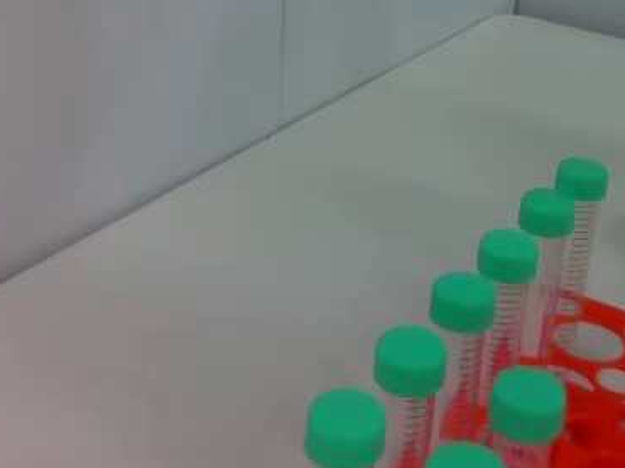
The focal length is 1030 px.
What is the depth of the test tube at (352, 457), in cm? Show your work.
True span ≈ 1.9 cm
Edges: (308, 457), (380, 457)
Apparent span = 380 - 308 = 72 px
Depth = focal length × true span / apparent span = 1030 × 1.9 / 72 = 27.2 cm
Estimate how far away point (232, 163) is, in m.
0.656
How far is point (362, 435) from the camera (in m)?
0.262
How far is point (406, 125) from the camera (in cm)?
73.4
